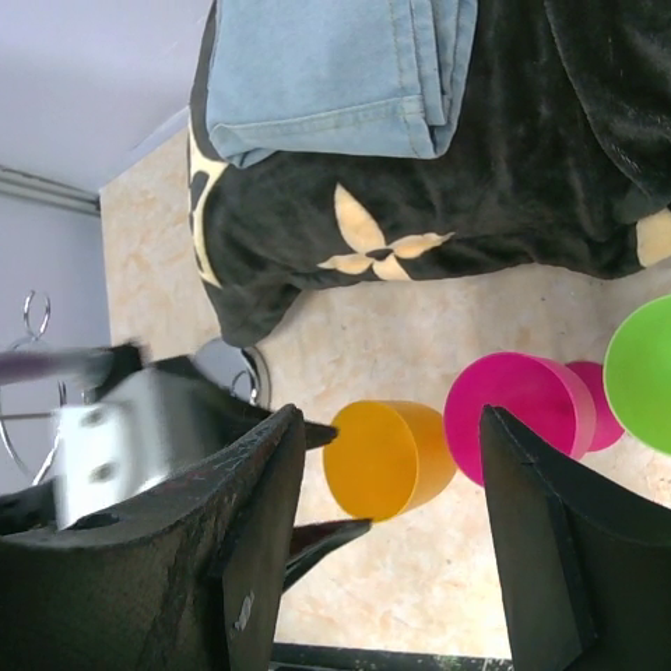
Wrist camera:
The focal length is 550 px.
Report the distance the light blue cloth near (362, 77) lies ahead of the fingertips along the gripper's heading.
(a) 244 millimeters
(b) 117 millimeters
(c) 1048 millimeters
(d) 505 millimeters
a
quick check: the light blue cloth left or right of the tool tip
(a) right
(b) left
b
